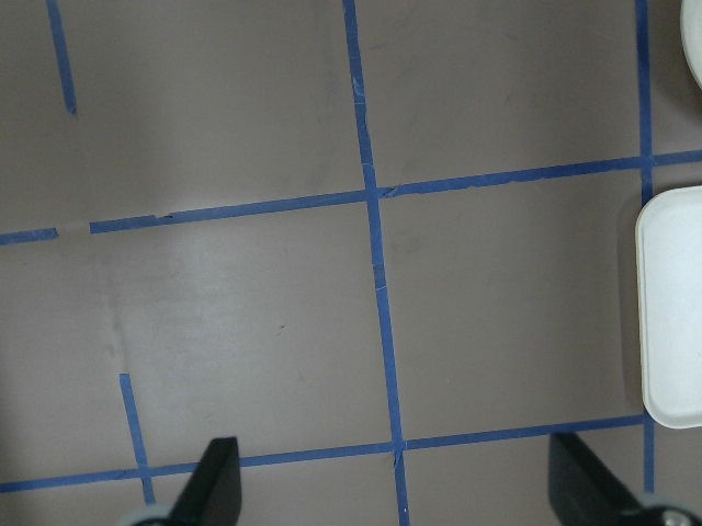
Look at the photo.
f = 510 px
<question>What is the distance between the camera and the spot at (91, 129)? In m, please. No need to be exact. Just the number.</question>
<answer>0.43</answer>
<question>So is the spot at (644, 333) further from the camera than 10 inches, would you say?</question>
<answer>Yes.</answer>
